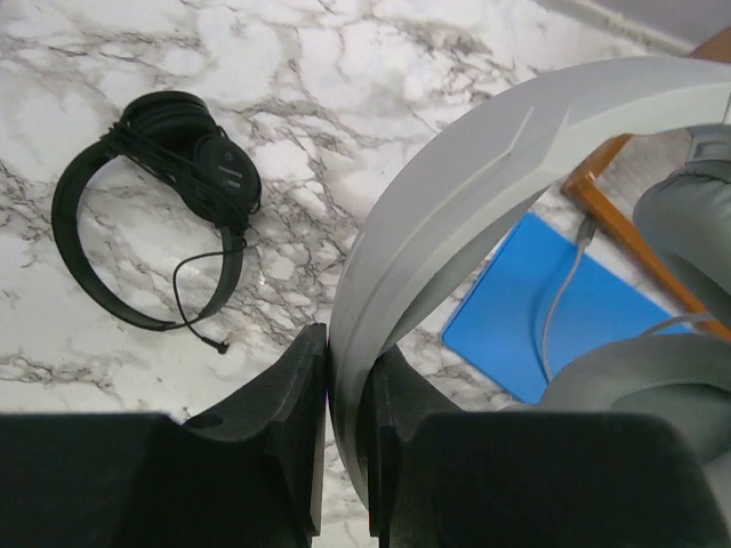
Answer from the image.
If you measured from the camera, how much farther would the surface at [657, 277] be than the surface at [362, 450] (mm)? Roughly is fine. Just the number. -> 329
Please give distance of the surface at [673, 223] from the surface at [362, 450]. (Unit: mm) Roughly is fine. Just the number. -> 117
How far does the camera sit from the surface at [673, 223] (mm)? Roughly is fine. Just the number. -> 138
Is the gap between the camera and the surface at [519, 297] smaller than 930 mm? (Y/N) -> Y
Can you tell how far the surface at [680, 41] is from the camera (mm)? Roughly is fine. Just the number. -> 502
